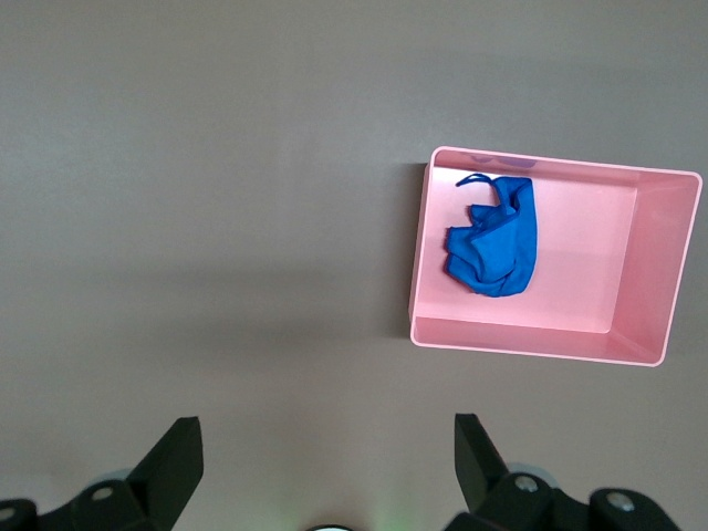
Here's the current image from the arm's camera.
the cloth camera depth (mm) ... 568
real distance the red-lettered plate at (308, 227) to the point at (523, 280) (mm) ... no red-lettered plate visible
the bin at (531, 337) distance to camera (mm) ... 588
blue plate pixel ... no blue plate visible
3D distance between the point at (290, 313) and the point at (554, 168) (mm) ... 408
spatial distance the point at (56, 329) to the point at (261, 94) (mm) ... 461
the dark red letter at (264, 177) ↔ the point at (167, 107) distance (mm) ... not visible
